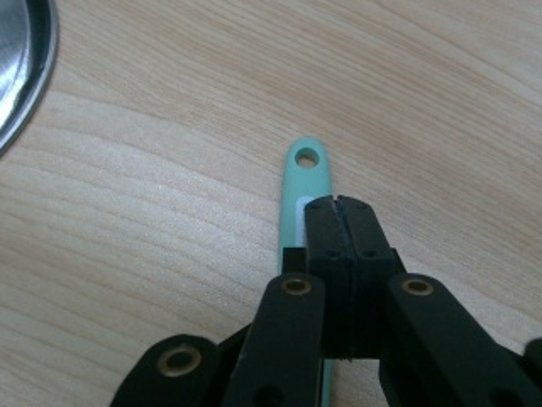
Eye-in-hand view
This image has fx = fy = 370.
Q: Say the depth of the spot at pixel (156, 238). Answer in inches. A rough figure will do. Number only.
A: 5
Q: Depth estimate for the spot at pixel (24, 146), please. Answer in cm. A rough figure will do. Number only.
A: 14
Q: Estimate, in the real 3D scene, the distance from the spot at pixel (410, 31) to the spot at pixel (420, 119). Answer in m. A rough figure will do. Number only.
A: 0.04
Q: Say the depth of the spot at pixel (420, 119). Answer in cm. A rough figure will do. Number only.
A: 13
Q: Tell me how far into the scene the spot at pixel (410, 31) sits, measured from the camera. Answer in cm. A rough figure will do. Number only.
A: 15
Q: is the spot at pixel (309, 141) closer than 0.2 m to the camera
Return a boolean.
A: True
